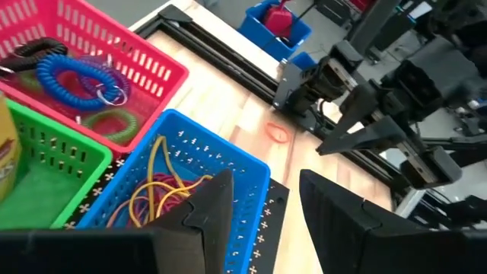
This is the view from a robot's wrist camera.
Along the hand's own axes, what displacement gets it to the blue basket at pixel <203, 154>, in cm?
5.1 to the left / 4.0 down / 12.3 forward
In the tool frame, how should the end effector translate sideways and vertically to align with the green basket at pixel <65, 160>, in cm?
14.6 to the left / 2.2 down
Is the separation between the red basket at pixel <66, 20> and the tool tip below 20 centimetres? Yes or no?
no
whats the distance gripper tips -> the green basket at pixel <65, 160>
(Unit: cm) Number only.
16.3
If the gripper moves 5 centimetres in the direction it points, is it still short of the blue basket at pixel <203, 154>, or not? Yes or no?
yes
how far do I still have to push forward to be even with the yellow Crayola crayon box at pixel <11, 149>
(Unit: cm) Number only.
4.2
